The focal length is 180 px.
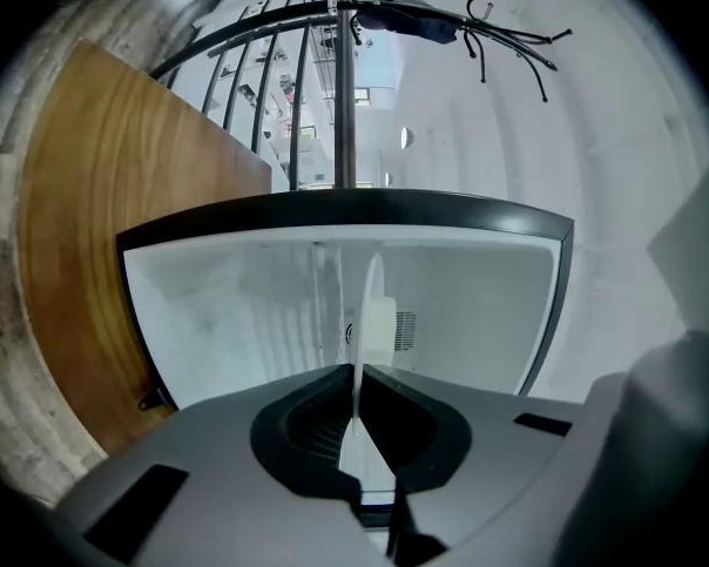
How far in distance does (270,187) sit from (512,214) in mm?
790

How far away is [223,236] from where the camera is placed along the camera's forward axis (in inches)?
4.94

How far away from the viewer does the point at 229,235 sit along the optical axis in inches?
4.92

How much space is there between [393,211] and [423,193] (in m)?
0.024

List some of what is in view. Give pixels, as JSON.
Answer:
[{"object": "plate", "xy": [371, 315]}]

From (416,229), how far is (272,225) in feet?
0.330

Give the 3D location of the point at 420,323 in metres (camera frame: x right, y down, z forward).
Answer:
(0.137, 0.083, 0.351)

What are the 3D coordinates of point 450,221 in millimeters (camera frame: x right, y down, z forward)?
(66, -43, 109)

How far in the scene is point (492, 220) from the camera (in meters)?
0.109

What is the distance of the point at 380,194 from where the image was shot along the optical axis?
0.107 metres

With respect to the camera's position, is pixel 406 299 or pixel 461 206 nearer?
pixel 461 206

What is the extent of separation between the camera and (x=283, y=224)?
4.60 inches

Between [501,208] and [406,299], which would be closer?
[501,208]

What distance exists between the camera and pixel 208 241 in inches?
4.95

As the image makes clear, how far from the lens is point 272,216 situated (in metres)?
0.113

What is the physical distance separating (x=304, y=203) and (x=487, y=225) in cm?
13.3

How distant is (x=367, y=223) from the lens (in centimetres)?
11.4

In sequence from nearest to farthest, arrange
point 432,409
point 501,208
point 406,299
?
point 432,409 → point 501,208 → point 406,299
